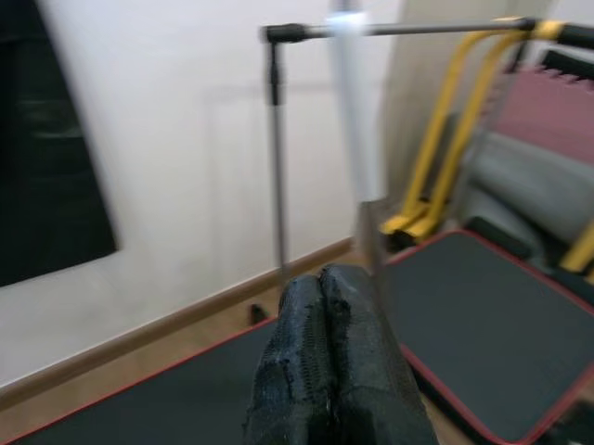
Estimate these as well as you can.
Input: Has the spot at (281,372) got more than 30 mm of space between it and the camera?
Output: yes
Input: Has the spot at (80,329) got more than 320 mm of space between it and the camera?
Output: yes
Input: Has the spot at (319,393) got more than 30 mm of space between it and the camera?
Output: yes
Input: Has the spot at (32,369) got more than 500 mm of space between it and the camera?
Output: yes
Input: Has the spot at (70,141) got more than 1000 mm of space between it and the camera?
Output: no
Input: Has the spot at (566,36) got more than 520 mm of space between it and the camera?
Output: yes
